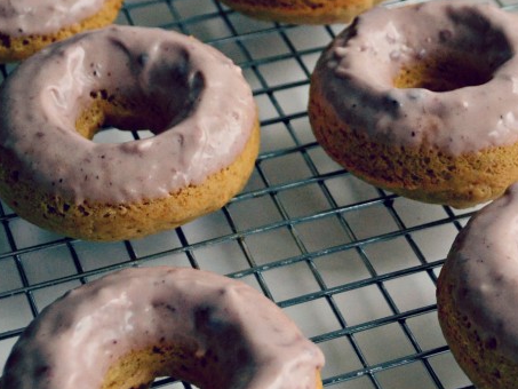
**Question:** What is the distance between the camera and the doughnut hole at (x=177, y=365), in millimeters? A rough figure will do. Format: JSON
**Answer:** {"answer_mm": 490}

